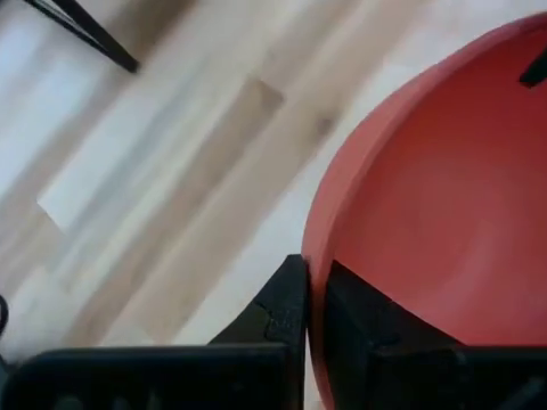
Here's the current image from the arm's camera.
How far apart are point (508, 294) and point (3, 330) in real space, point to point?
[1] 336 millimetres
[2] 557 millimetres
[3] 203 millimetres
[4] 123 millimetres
1
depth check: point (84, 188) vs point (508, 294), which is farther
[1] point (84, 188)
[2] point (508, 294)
1
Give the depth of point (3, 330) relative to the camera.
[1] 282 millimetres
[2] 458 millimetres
1
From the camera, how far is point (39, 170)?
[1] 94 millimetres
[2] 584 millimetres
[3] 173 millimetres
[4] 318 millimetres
4
